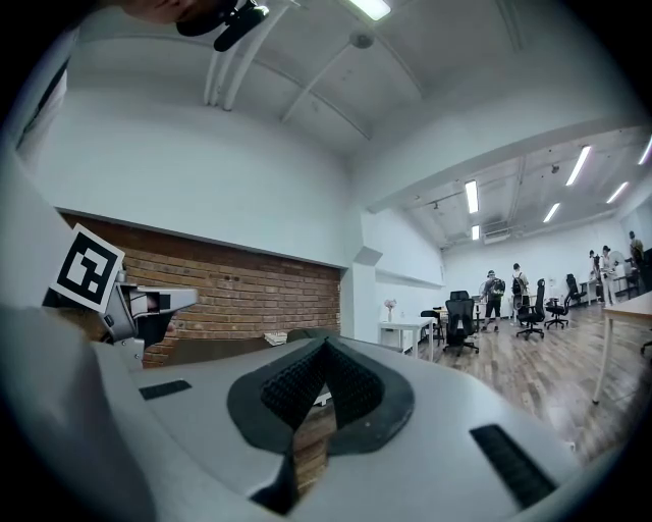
(1) Pixel <290, 218> closer than pixel <444, 355>? Yes or no?
Solution: Yes.
(2) Work out how far pixel <389, 303> is from the camera's viewpoint. I need it in m.
Solution: Around 1.93 meters.
(3) Report the point-to-point distance between pixel <389, 303> and pixel <404, 293>. I need it in m.
Solution: Around 0.99 meters.
(4) Pixel <290, 218> from pixel <416, 214>, distance (m)?
Solution: Around 3.11 meters.
